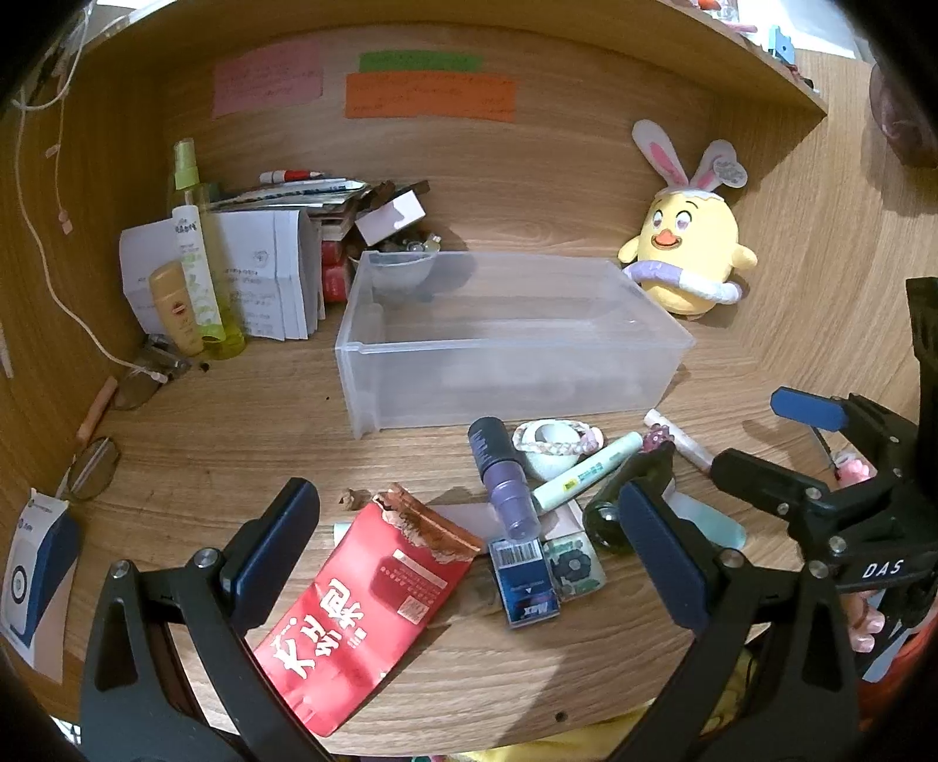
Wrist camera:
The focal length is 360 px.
Imagine wiping the image blank with a sideways stroke beginning at the right border. Does the yellow plush chick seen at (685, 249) vanish ahead of the centre point?
[A] yes [B] no
-> [A] yes
Suppose another picture is butted against this photo's left edge. Is the yellow plush chick nearer that shared border than the opposite edge?
[A] no [B] yes
-> [A] no
Suppose you list the objects from nearest to farthest relative to the camera. Is the red snack packet seen at (398, 562) listed earlier than the yellow plush chick?
[A] no [B] yes
-> [B] yes
Which direction should a lid resting on the red snack packet seen at (398, 562) be shifted in the image to cover the yellow-green bottle seen at (197, 234) instead, right or left?
[A] right [B] left
-> [B] left
Does the red snack packet seen at (398, 562) fail to be farther from the camera than the yellow-green bottle seen at (197, 234)?
[A] yes [B] no
-> [A] yes
In the camera image, the yellow-green bottle seen at (197, 234) is absent from which side of the purple bottle seen at (493, 451): right or left?
[A] right [B] left
-> [A] right
